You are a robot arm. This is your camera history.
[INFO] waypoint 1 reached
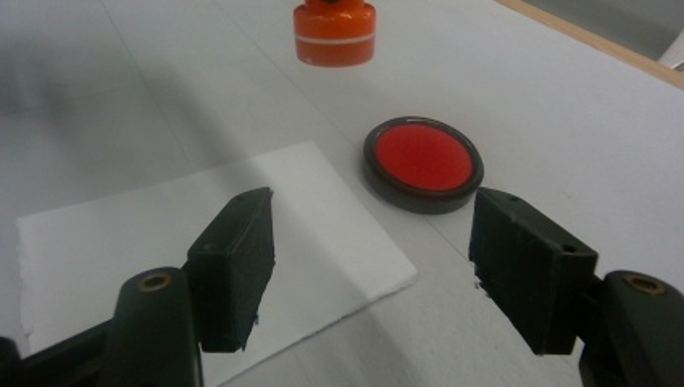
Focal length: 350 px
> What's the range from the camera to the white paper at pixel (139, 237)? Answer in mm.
approx. 161 mm
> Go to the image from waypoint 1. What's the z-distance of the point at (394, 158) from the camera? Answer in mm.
approx. 195 mm
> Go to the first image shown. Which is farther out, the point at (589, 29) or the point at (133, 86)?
the point at (589, 29)
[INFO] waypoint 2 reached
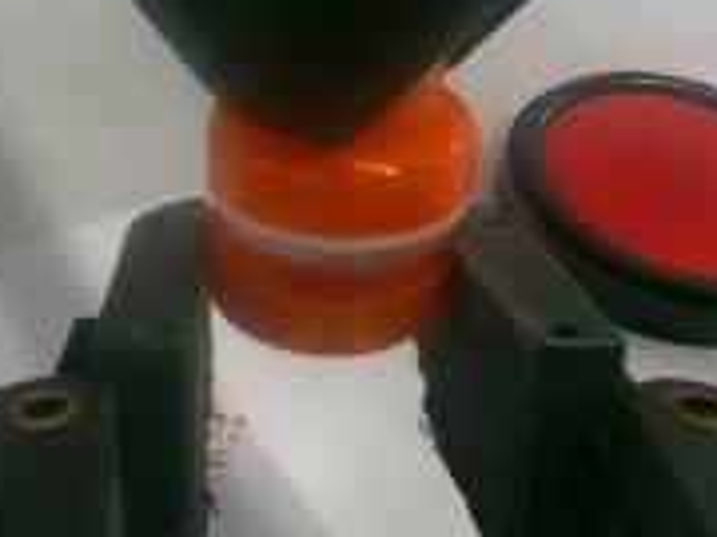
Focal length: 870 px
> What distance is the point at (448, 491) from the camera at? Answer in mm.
approx. 145 mm
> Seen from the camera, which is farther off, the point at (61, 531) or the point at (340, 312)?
the point at (340, 312)
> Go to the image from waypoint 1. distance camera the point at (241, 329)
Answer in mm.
approx. 73 mm
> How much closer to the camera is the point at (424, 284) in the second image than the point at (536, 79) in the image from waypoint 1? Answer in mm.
214 mm
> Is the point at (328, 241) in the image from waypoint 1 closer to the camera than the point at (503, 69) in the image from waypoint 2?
yes
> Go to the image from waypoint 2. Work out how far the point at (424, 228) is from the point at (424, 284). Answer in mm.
approx. 8 mm
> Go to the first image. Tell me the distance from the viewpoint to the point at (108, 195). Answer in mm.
approx. 174 mm
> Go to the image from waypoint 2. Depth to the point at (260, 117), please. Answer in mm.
approx. 64 mm
